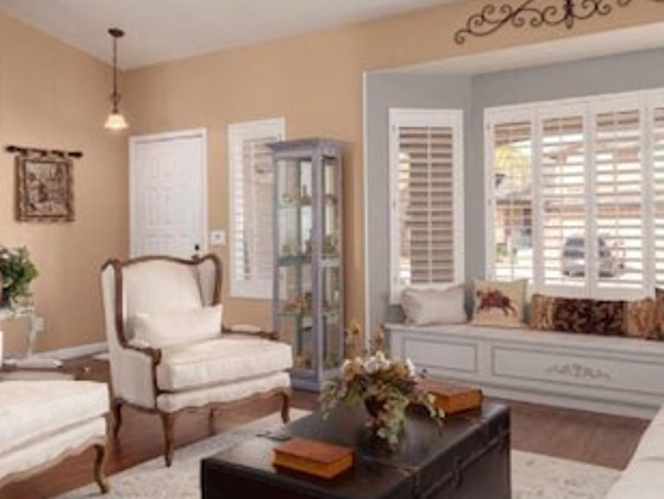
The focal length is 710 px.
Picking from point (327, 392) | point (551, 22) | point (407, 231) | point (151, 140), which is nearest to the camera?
point (327, 392)

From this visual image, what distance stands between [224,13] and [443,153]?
7.00 ft

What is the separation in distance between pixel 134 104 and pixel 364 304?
3.24m

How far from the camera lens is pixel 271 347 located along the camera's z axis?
4.58m

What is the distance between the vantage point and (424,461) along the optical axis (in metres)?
2.61

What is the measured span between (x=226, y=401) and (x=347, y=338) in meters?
1.67

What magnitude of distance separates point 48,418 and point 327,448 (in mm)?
1437

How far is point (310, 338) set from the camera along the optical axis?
225 inches

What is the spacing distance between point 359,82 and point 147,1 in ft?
6.13

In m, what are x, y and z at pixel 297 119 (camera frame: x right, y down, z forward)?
(-0.30, -1.12, 6.03)

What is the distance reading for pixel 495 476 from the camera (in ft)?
10.3

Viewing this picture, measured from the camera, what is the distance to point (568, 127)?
18.0 feet

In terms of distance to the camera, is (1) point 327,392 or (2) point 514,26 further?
(2) point 514,26

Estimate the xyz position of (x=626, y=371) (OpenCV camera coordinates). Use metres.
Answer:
(1.90, 0.77, 4.84)

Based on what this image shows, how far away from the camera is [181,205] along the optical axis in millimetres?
6843

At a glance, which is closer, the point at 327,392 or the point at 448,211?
the point at 327,392

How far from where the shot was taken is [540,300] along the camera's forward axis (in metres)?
5.44

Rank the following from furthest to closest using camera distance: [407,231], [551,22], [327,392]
[407,231] > [551,22] > [327,392]

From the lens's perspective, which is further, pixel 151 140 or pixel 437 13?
pixel 151 140

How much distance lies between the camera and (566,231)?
5.53 metres

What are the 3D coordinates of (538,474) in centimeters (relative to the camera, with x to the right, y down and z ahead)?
(105, 114, 386)

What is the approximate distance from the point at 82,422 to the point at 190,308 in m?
1.42

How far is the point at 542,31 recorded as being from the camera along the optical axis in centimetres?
484
